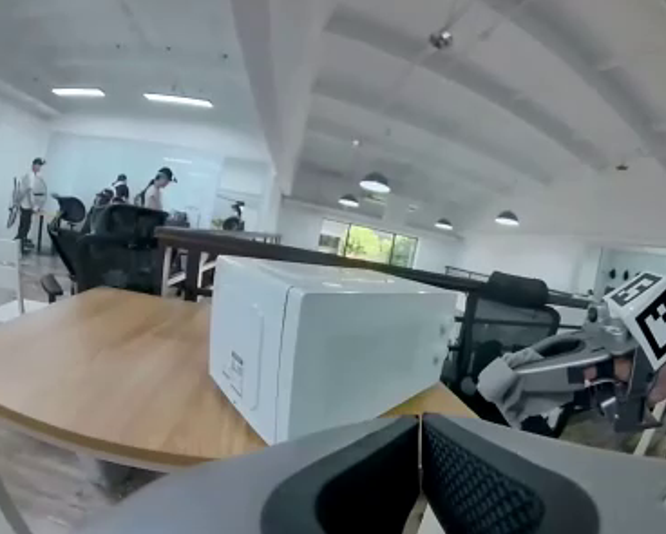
Prompt: Camera distance of point (368,451) in metres?
Response: 0.08

Prompt: I'd like the distance from the camera to point (319,51). I need it in metres.
Response: 3.10

Prompt: Checking: how far is point (321,341) from my camera right now in metres?
Response: 0.36

Prompt: Is point (507,64) more remote from the camera than point (596,169)?
Response: No.

Prompt: For my depth test, please say which of point (663,171) and point (636,98) is the farther object.
Response: point (663,171)

